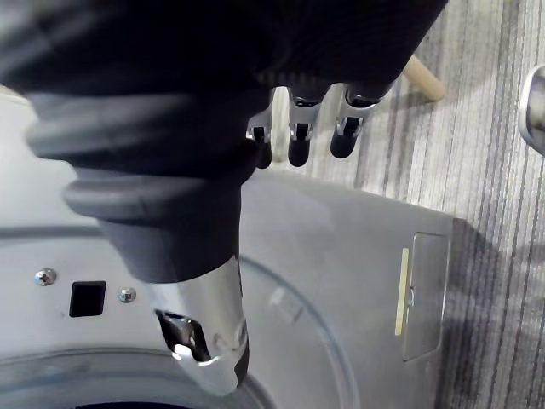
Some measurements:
viewer distance to the spot at column 428, row 374	0.351 m
lens-to-spot at column 301, row 303 distance	0.212 m
distance between the spot at column 301, row 303 and the spot at column 428, row 374	0.281 m
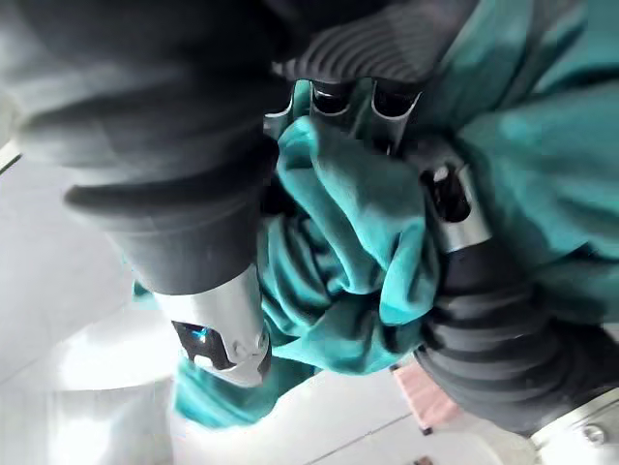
viewer distance to the spot at column 420, row 23	0.048 m
lens-to-spot at column 486, row 291 distance	0.114 m
distance between the spot at column 492, row 282 and the spot at column 420, row 23	0.100 m
